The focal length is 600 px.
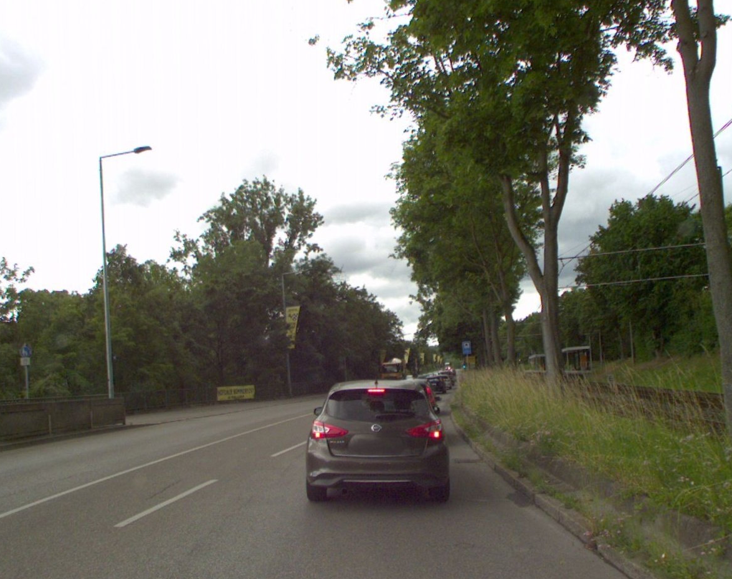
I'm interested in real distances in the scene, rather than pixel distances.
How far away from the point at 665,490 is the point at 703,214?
326cm

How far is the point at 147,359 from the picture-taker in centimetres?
3431

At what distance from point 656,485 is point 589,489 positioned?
1409 mm

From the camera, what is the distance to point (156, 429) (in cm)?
1880

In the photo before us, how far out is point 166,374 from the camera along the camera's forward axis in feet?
133

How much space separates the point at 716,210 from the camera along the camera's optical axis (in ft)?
22.5

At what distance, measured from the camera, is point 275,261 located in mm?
56430

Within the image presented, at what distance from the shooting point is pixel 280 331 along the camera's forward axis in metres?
45.8

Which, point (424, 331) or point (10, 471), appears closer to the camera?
point (10, 471)

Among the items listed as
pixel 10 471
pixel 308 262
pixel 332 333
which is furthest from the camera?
pixel 308 262

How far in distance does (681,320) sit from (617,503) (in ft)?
141

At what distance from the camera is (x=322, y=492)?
720cm

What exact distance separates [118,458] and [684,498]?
10.6m

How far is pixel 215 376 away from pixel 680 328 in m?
34.6

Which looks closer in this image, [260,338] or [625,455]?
[625,455]

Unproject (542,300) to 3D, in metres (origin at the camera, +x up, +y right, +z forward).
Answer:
(-0.31, 4.11, 14.78)

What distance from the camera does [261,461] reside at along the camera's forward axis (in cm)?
1099

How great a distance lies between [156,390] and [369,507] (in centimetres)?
3080

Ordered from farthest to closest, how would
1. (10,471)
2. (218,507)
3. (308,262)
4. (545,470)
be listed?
(308,262) → (10,471) → (545,470) → (218,507)

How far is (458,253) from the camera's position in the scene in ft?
83.9

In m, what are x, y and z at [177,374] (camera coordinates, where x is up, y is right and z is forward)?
(-5.39, -12.25, 37.55)

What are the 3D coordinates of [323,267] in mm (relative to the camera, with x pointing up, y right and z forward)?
(2170, -4876, 65847)

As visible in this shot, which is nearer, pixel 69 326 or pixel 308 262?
pixel 69 326
